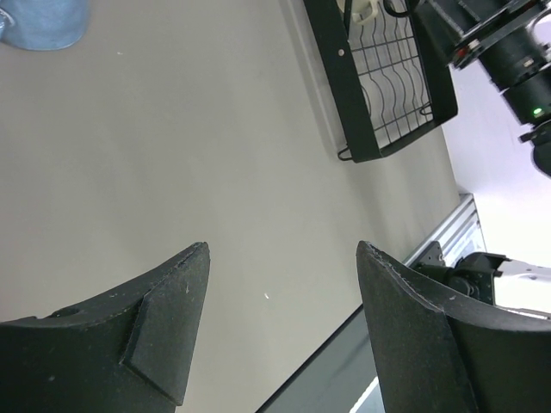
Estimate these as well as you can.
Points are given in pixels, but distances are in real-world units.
Q1. What's the length of the vector from pixel x=535, y=52 to pixel x=399, y=144? A rough figure will do. Spell it out.
A1. Twenty centimetres

Q2. What's the camera depth reading for pixel x=355, y=17? A rough figure will do. Spell it out.
A2. Fifty centimetres

Q3. Which is farther away in this picture, pixel x=99, y=361 or pixel x=535, y=52?
A3. Pixel x=535, y=52

Q4. closest to cam between pixel x=386, y=79 and pixel x=439, y=365?
A4. Pixel x=439, y=365

Q5. depth of pixel x=344, y=301
A rough figure will do. Spell it out.
A5. Fifty-one centimetres

Q6. What's the depth of pixel x=399, y=144 in this frame? A rough figure will do. Spell it out.
A6. Fifty-four centimetres

